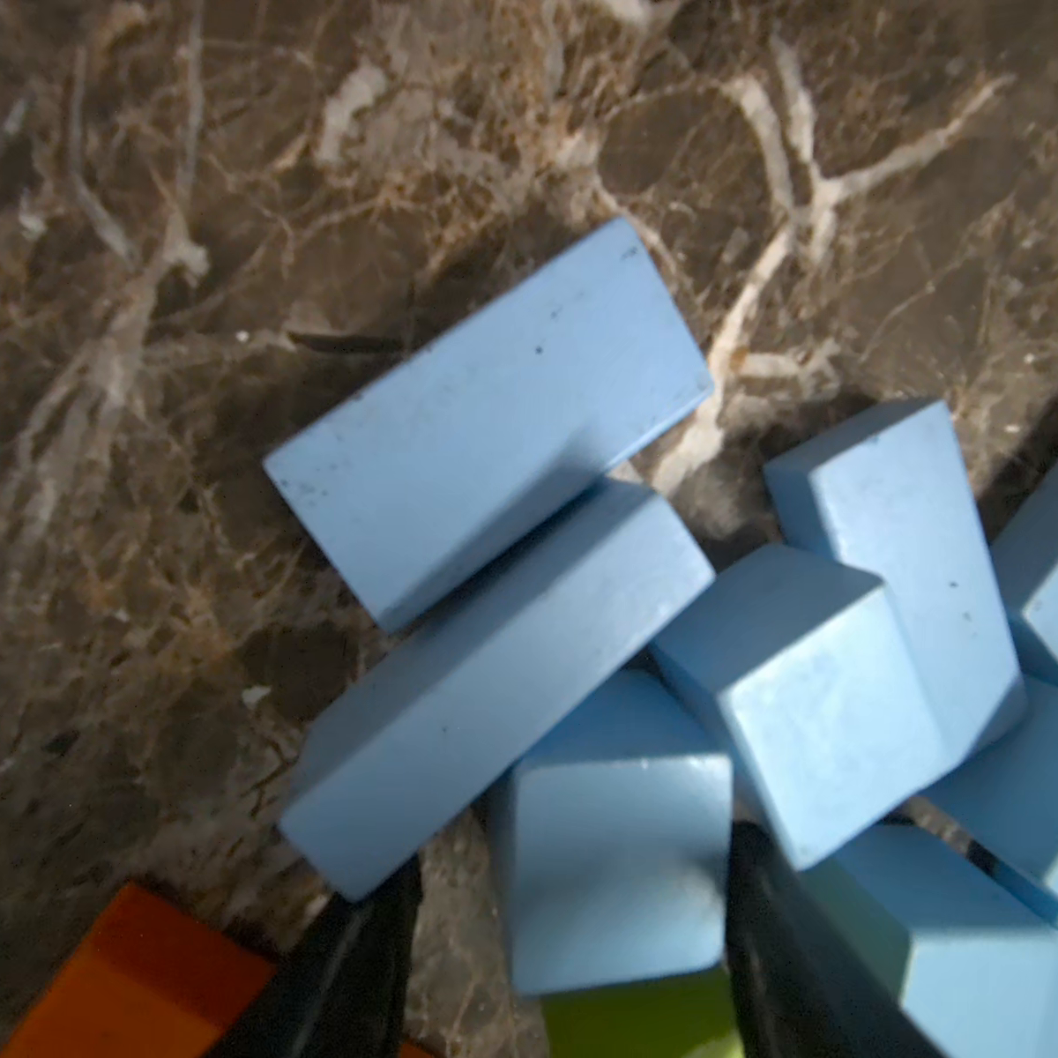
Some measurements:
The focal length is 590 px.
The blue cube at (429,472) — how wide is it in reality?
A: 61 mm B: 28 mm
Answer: B
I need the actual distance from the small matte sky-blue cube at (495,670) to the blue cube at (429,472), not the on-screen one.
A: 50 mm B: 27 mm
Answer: B
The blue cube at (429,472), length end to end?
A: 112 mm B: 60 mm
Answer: B
